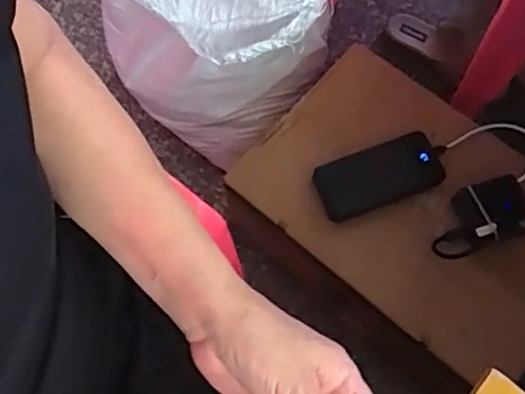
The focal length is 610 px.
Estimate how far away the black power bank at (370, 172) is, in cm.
77.5
